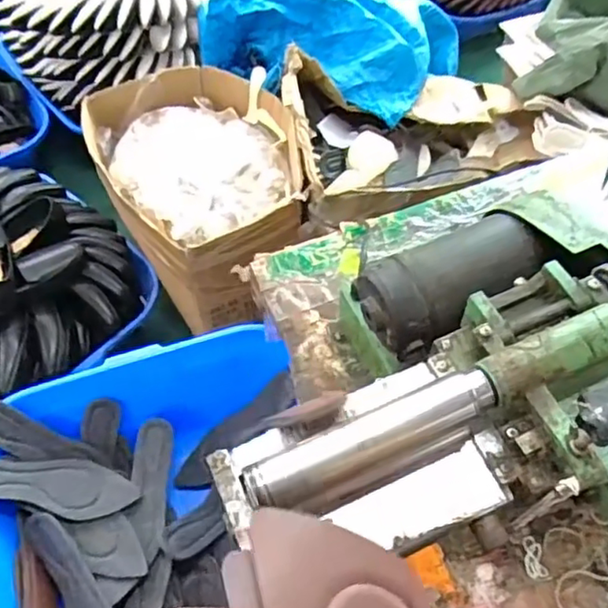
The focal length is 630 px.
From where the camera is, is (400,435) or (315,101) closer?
(400,435)

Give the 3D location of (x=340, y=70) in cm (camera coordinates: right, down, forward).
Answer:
(7.8, -50.4, 136.3)

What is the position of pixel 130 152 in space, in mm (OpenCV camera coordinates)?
(-356, -310, 1303)

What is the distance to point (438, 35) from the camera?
1591 mm

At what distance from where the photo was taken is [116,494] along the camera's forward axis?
85.0 cm

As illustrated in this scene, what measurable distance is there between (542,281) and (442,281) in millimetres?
86

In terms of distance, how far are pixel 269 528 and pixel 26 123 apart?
1.686m

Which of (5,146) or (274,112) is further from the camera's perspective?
(5,146)

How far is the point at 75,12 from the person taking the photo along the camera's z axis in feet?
4.806

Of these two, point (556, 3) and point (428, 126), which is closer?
point (556, 3)

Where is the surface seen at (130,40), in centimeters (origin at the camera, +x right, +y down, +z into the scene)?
(-41.4, -62.7, 151.3)

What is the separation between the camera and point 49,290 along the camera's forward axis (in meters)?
1.235

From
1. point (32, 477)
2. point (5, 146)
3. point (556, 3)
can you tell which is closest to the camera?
point (32, 477)

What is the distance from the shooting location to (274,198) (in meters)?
1.294

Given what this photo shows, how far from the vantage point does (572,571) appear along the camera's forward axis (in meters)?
0.605

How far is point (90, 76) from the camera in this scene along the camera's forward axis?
1.576 meters

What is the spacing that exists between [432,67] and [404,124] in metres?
0.293

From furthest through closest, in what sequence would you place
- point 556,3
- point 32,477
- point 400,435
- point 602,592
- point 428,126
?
point 428,126 > point 556,3 > point 32,477 > point 602,592 > point 400,435

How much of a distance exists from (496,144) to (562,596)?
111.9 cm

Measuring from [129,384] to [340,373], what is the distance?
352 mm

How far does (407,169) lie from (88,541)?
3.162ft

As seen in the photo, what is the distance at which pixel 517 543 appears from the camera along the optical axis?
2.018ft

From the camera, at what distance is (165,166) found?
1.295 m
